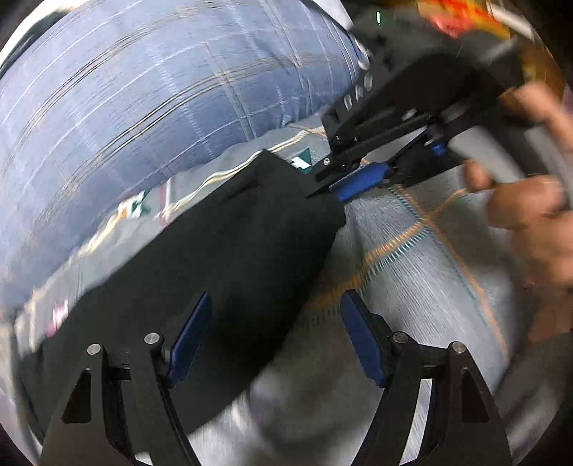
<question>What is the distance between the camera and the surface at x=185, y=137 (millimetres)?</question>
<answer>Roughly 306 millimetres</answer>
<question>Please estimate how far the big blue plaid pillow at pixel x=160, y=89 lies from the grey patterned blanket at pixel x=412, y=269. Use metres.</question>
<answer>Roughly 0.386 metres</answer>
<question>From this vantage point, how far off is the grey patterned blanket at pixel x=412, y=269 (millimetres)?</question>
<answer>Roughly 144 millimetres</answer>
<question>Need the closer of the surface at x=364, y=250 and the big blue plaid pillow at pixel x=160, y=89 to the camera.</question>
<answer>The surface at x=364, y=250</answer>
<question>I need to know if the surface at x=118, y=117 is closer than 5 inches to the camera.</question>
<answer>Nope</answer>
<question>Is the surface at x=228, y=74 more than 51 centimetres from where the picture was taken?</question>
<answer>Nope</answer>
